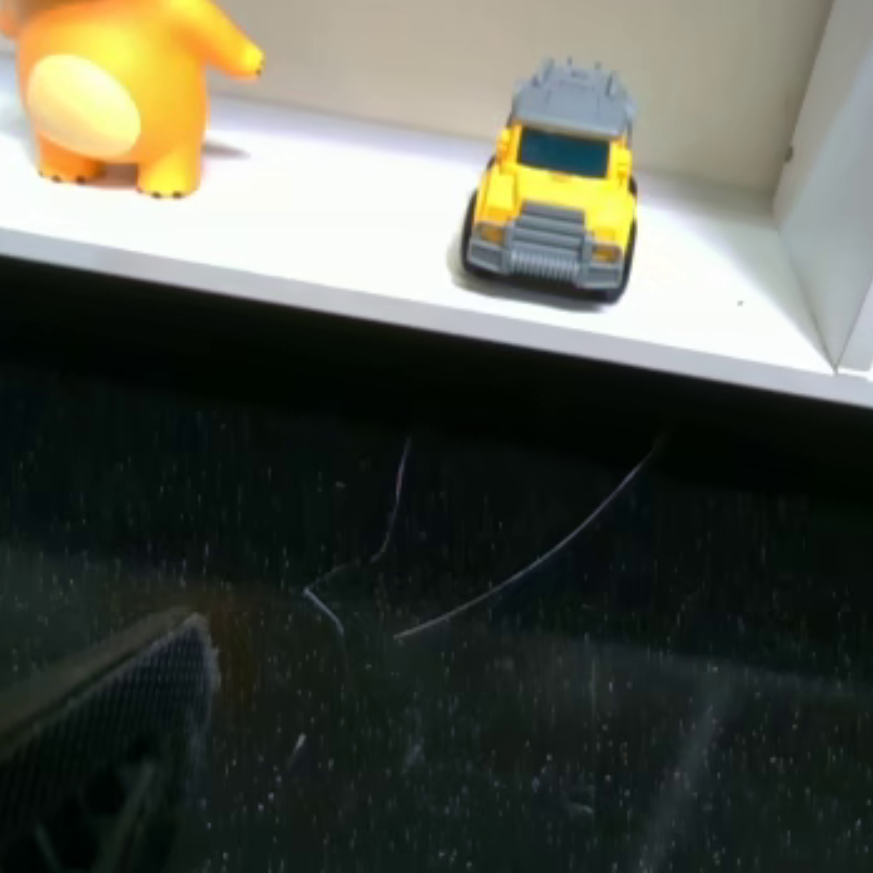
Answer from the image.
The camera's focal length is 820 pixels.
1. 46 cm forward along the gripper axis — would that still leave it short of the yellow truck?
No
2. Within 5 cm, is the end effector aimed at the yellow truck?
Yes
